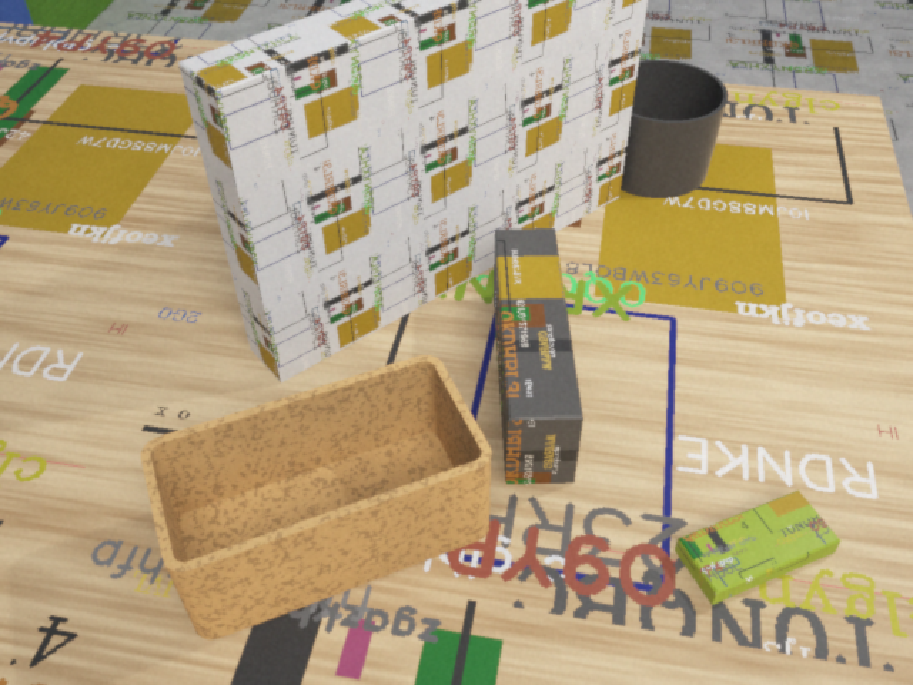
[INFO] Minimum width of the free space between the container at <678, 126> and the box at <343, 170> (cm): 0.4 centimeters
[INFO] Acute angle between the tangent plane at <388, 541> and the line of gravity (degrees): 0°
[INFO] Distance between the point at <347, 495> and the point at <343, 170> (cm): 13.5 centimeters
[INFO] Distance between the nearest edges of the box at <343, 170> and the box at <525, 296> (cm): 1.7 centimeters
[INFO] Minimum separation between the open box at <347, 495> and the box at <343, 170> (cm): 5.3 centimeters
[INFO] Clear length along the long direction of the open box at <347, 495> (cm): 11.3 centimeters
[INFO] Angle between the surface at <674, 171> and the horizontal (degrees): 87°
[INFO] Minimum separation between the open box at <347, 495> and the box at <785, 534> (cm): 7.4 centimeters
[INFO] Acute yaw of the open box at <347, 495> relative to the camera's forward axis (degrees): 68°
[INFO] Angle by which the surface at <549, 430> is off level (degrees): 90°
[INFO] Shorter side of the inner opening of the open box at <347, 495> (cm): 5.4 centimeters
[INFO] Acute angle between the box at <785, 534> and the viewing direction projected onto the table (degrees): 68°
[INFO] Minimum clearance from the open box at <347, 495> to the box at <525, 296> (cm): 1.4 centimeters
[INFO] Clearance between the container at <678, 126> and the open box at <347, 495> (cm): 20.7 centimeters
